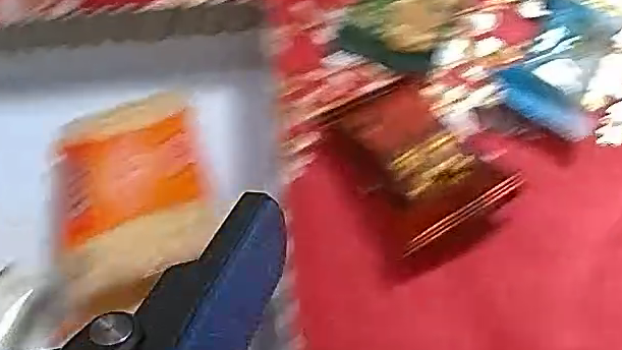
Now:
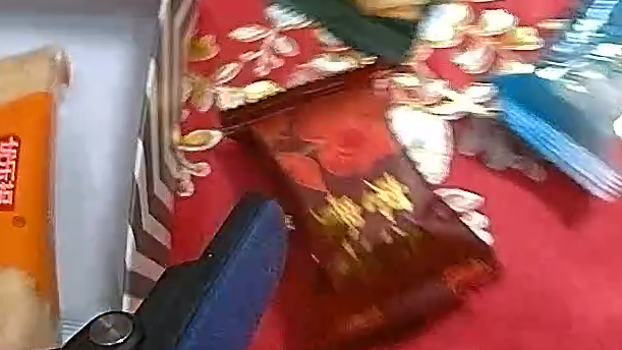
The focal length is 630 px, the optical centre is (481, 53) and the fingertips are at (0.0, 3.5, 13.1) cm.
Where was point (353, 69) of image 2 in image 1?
[397, 82]
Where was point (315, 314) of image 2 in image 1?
[400, 233]
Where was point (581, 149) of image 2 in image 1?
[560, 111]
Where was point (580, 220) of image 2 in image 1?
[568, 162]
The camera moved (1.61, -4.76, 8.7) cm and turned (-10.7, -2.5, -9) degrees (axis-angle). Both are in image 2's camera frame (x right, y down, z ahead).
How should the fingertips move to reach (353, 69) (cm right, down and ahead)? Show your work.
In image 1: (397, 82)
Lens distortion: small
Corrected for the turn = (397, 82) rotated by (10.7, 2.5, 9) degrees = (430, -47)
Shift in y = -47 - 69 = -116 px
Pixels from centre = -47 - 53 = -100 px
Depth = (focal length * move down - pixels from centre * move ahead) / shift = (630 * (-4.76) - (-100) * 8.7) / (-116) = (-2998.8 - (-870)) / (-116) = -2128.8 / (-116) = 18.4 cm
Right of the camera = (x - centre x) * depth / focal length = (353 - 481) * 18.4 / 630 = -3.7 cm
Down from the camera = (y - centre y) * depth / focal length = (69 - 53) * 18.4 / 630 = 0.5 cm
From the fingertips = (right, down, depth) - fingertips = (-3.7, 0.5, 18.4) - (0.0, 3.5, 13.1) = (-3.7, -3.0, 5.3) cm
Would the fingertips close on that exact spot? no
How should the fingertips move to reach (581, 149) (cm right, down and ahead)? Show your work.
In image 1: (560, 111)
Lens distortion: small
Corrected for the turn = (560, 111) rotated by (10.7, 2.5, 9) degrees = (587, 7)
Shift in y = 7 - 149 = -142 px
Pixels from centre = 7 - 53 = -46 px
Depth = (focal length * move down - pixels from centre * move ahead) / shift = (630 * (-4.76) - (-46) * 8.7) / (-142) = (-2998.8 - (-400.2)) / (-142) = -2598.6 / (-142) = 18.3 cm
Right of the camera = (x - centre x) * depth / focal length = (581 - 481) * 18.3 / 630 = 2.9 cm
Down from the camera = (y - centre y) * depth / focal length = (149 - 53) * 18.3 / 630 = 2.8 cm
From the fingertips = (right, down, depth) - fingertips = (2.9, 2.8, 18.3) - (0.0, 3.5, 13.1) = (2.9, -0.7, 5.2) cm
Would the fingertips close on that exact spot? no
